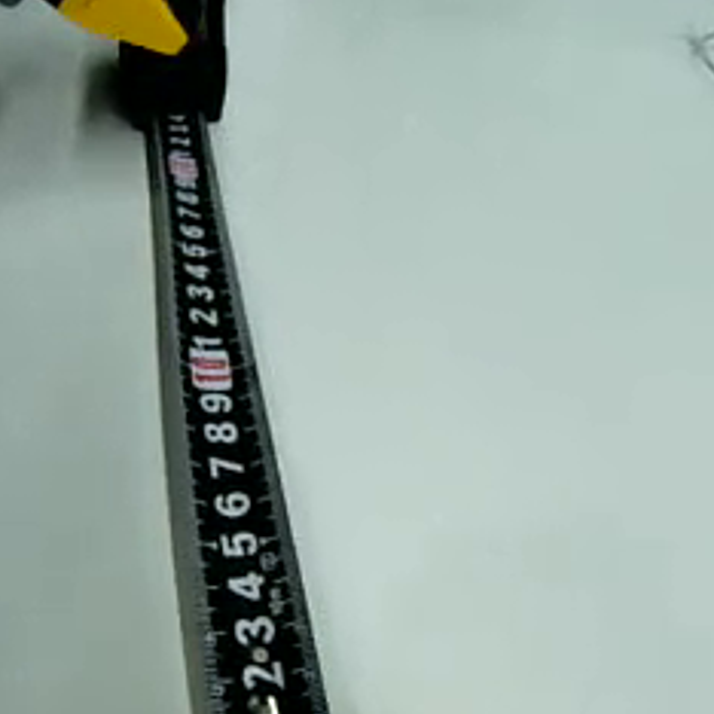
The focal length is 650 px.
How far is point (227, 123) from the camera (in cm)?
24.8
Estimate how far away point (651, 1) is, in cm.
41.3
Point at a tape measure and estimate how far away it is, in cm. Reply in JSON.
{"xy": [248, 623], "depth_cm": 12.9}
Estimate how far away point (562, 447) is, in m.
0.171
